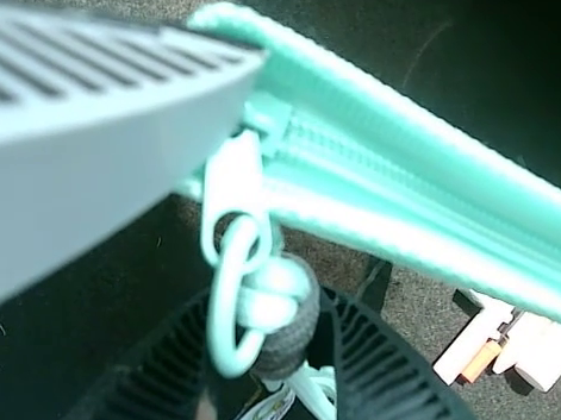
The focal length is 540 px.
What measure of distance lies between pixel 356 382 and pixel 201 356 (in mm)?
30

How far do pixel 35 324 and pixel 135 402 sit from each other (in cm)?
16.5

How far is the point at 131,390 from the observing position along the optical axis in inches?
3.54

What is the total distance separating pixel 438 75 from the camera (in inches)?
11.27

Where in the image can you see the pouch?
[431, 205]

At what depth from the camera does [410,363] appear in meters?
0.098

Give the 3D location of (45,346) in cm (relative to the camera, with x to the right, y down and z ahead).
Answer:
(-9.9, 5.8, 23.2)

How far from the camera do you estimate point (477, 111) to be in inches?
11.33

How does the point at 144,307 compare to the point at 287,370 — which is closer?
the point at 287,370

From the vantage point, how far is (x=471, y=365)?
0.879 ft

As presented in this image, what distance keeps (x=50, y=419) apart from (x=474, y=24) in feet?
0.928

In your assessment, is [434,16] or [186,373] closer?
[186,373]

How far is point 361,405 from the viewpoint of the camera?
0.088m

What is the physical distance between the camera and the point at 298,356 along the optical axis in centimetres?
11.9

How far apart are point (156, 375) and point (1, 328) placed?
166 mm

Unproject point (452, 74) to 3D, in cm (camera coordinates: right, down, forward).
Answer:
(9.2, -7.3, 28.8)

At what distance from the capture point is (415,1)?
0.289 metres
